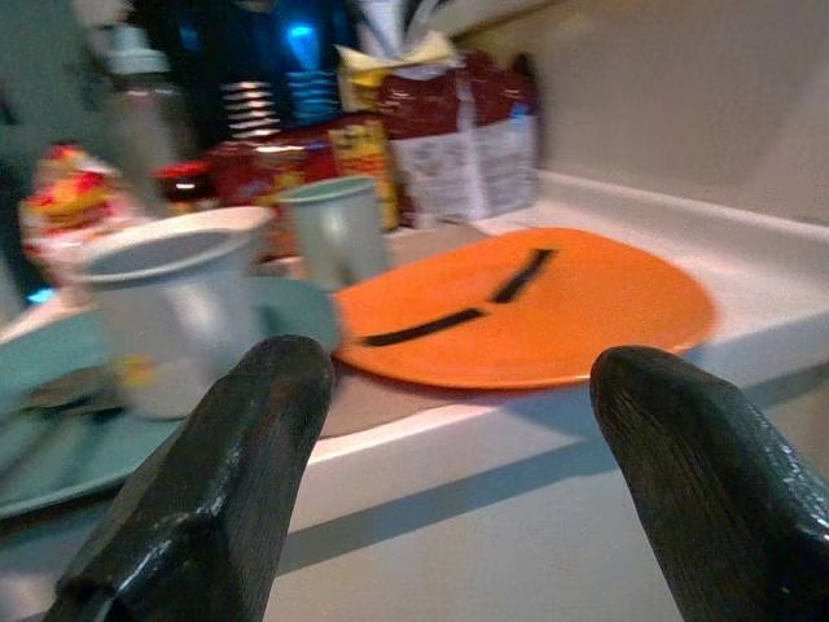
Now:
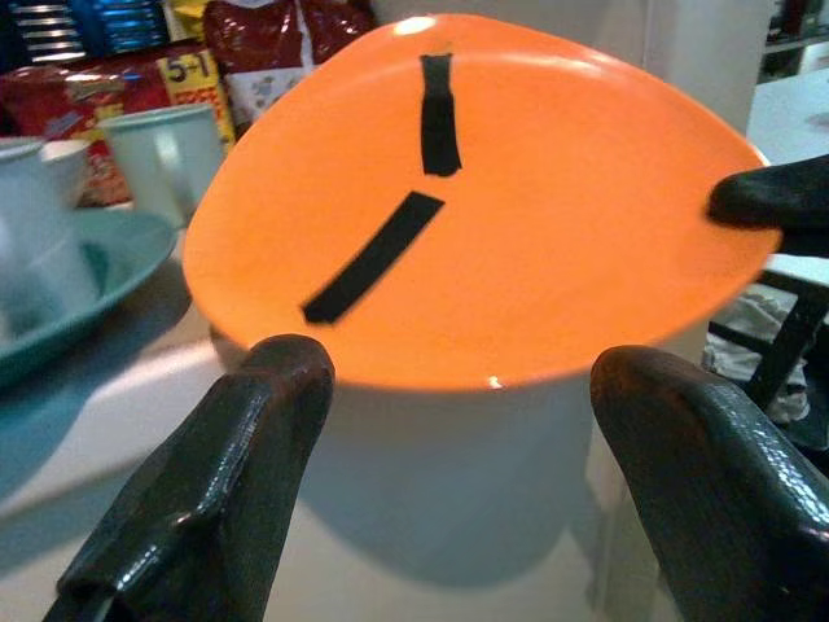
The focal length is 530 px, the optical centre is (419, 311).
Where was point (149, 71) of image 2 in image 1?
[327, 141]
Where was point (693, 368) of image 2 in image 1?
on the gripper
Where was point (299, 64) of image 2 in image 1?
[458, 130]
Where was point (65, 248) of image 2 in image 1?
[247, 325]
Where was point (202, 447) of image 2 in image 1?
on the gripper
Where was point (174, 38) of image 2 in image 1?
[348, 106]
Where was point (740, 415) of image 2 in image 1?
on the gripper
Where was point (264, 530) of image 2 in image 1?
on the gripper
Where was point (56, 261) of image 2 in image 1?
[239, 337]
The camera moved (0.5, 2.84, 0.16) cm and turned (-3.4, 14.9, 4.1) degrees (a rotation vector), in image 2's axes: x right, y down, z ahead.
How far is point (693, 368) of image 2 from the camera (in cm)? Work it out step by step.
Match in image 1: it moves with the camera, so can't triangulate
Depth by eye ≈ 8.2 cm
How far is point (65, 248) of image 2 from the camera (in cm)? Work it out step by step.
Match in image 1: (247, 325)
Lens distortion: small
Corrected for the turn = (247, 325) rotated by (3.4, -14.9, -4.1) degrees = (77, 312)
Parallax in y = 312 − 248 = 64 px
Pixels from centre = 312 − 311 = 1 px
Depth = (focal length × move down − pixels from centre × move ahead) ÷ parallax = (530 × 2.84 − 1 × 0.16) ÷ 64 = (1505.2 − 0.16) ÷ 64 = 1505.04 ÷ 64 = 23.5 cm
